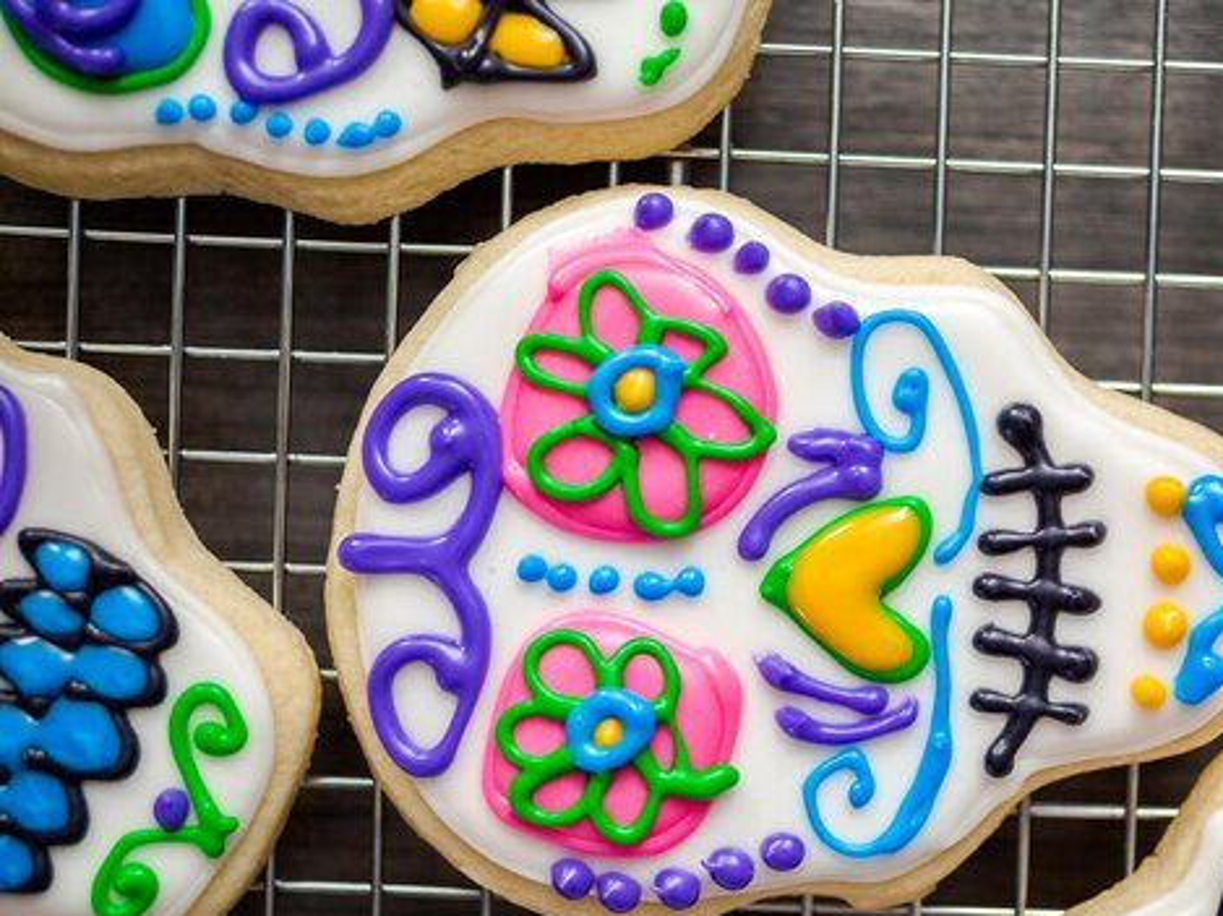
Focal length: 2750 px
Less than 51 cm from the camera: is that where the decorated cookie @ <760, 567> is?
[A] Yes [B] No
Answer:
A
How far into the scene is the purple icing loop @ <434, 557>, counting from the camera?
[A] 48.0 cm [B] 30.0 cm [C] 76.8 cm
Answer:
B
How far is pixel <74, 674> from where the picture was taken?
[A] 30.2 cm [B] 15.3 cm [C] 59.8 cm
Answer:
A
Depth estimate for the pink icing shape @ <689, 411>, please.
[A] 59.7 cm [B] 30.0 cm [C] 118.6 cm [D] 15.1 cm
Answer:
B
